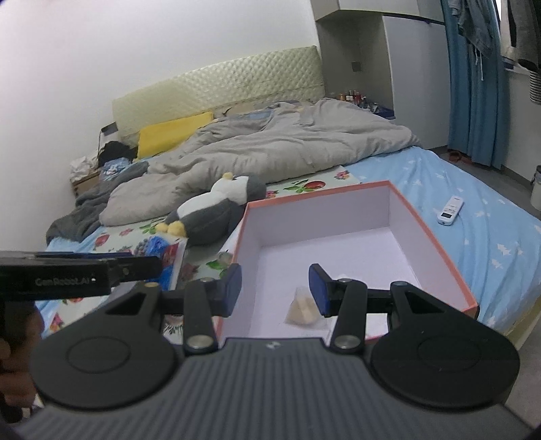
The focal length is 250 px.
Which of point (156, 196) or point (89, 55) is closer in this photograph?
point (156, 196)

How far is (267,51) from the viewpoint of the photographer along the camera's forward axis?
183.0 centimetres

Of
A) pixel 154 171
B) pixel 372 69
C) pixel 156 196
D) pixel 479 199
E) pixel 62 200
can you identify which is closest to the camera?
pixel 479 199

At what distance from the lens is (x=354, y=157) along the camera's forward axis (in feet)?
2.829

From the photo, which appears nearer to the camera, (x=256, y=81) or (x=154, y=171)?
(x=154, y=171)

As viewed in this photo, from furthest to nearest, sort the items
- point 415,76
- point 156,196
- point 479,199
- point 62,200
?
point 415,76 > point 62,200 > point 156,196 > point 479,199

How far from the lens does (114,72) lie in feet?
5.330

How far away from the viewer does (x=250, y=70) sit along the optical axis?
1.816m

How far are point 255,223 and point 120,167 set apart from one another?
1.586 metres

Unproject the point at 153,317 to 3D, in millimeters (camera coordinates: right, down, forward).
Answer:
(-38, 34, 66)

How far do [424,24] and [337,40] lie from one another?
2.685 ft

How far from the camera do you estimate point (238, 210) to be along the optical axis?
2.099 ft

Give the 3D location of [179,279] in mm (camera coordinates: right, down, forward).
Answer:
(-217, 162, 528)

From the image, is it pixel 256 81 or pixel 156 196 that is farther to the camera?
pixel 256 81

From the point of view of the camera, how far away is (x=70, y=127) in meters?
1.561

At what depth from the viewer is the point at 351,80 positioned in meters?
2.000

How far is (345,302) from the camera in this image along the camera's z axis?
77 mm

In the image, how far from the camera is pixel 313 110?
4.167 feet

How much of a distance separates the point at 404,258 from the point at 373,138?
58.7 centimetres

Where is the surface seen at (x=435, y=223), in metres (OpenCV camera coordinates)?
(0.381, 0.036, 0.506)

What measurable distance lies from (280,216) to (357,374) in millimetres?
491

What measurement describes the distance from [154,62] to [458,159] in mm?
2881

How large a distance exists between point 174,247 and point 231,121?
0.832 meters
